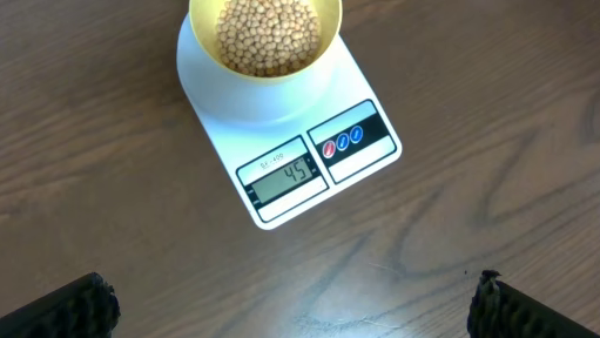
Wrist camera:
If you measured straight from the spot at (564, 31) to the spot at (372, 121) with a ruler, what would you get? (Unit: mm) 233 mm
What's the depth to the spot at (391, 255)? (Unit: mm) 351 mm
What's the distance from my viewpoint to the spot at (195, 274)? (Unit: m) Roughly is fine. 0.34 m
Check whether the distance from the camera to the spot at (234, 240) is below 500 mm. yep
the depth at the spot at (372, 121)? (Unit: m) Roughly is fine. 0.35 m
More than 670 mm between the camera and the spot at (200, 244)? nope
